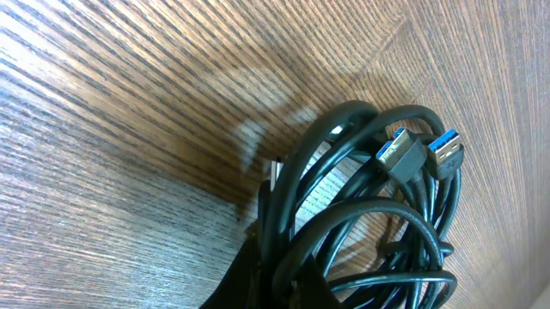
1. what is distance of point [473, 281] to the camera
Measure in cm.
32.3 cm from the camera.
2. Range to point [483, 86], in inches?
Estimated at 6.3 in.
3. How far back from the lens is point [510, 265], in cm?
Roughly 39.0 cm.
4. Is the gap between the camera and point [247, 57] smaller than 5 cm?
No
